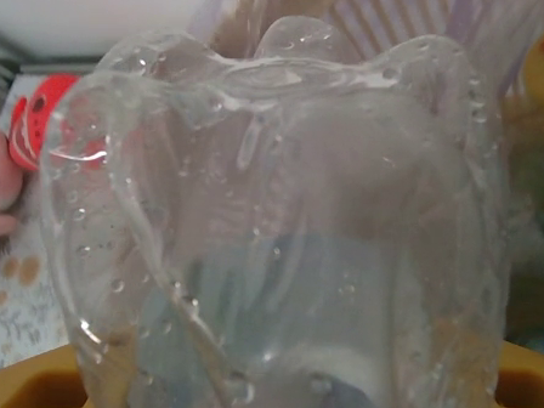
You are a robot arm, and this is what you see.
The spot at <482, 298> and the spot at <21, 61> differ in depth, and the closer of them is the spot at <482, 298>.
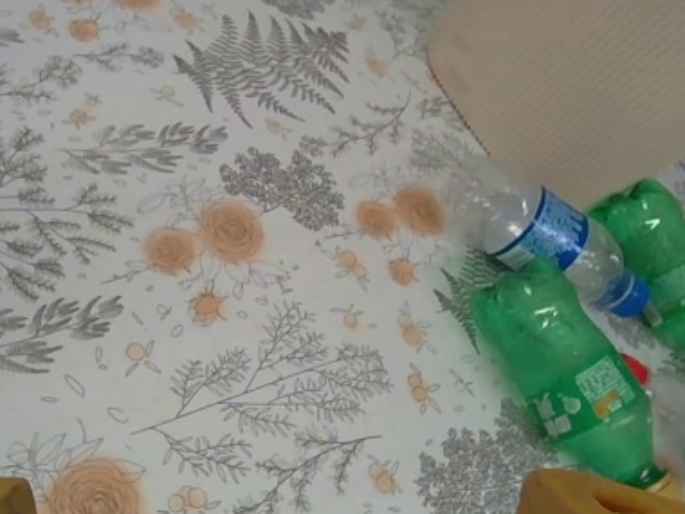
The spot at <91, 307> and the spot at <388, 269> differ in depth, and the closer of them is the spot at <91, 307>.
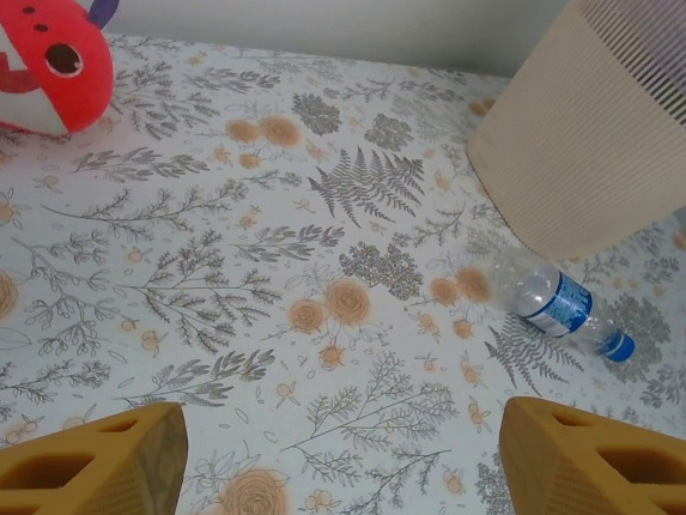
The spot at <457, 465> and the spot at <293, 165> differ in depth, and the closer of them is the spot at <457, 465>.
